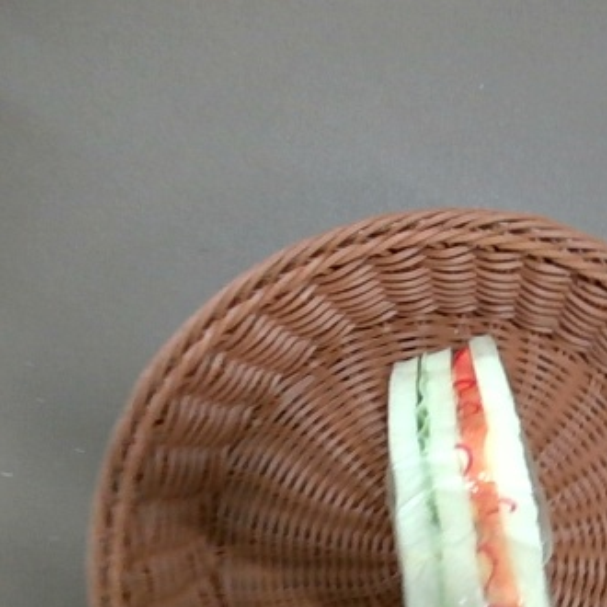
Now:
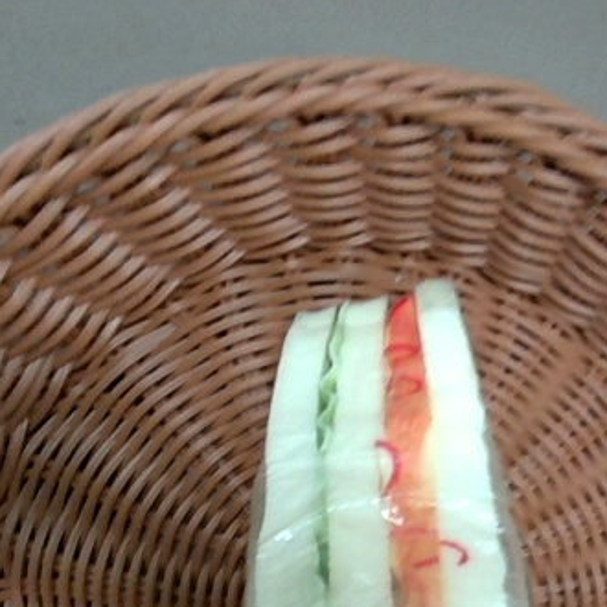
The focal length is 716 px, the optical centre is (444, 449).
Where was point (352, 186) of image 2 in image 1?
[423, 281]
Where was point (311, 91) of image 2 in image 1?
[397, 235]
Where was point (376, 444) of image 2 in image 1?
[456, 446]
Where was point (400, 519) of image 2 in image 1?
[475, 489]
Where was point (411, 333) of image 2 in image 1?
[469, 372]
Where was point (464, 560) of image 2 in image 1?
[513, 508]
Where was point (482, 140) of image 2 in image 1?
[504, 251]
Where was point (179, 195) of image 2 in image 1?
[318, 300]
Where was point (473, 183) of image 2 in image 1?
[501, 273]
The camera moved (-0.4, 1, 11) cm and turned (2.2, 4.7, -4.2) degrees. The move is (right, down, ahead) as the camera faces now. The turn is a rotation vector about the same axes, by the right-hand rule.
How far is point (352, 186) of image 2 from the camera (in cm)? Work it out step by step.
In image 1: (423, 281)
Lens distortion: small
Without the rotation = (423, 281) rotated by (-2.2, -4.7, 4.2) degrees = (376, 306)
Parallax in y = 306 − 186 = 120 px
Pixels from centre = 306 − 449 = -143 px
Depth = (focal length × move down − pixels from centre × move ahead) ÷ parallax = (716 × 1 − (-143) × 11) ÷ 120 = (716 − (-1573)) ÷ 120 = 2289 ÷ 120 = 19.1 cm
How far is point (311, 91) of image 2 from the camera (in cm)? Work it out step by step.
In image 1: (397, 235)
Lens distortion: small
Without the rotation = (397, 235) rotated by (-2.2, -4.7, 4.2) degrees = (353, 258)
Parallax in y = 258 − 91 = 167 px
Pixels from centre = 258 − 449 = -191 px
Depth = (focal length × move down − pixels from centre × move ahead) ÷ parallax = (716 × 1 − (-191) × 11) ÷ 167 = (716 − (-2101)) ÷ 167 = 2817 ÷ 167 = 16.9 cm
